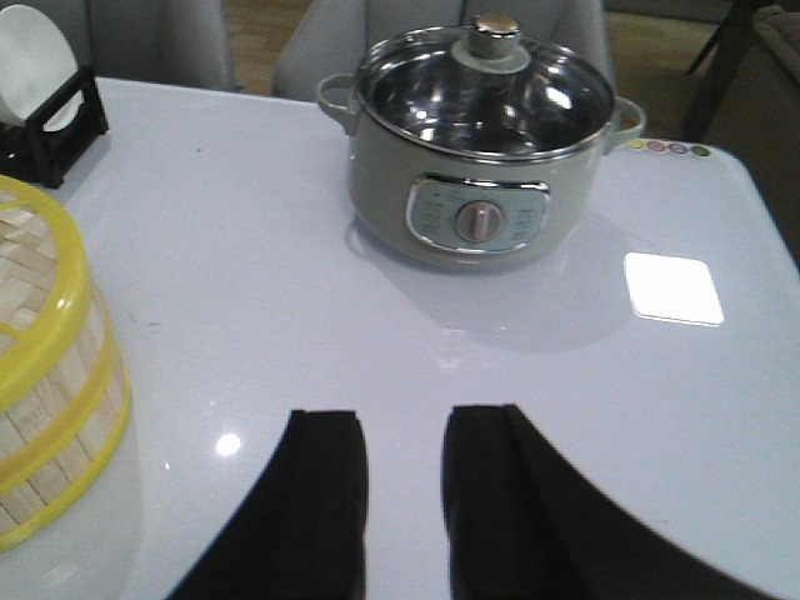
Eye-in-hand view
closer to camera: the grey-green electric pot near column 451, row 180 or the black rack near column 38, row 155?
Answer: The closer one is the grey-green electric pot.
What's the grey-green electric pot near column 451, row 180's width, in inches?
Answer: Looks like 9.8 inches.
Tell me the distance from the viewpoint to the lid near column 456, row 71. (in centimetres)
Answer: Approximately 55.4 centimetres.
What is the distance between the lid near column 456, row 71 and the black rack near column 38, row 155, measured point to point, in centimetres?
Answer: roughly 41.7 centimetres
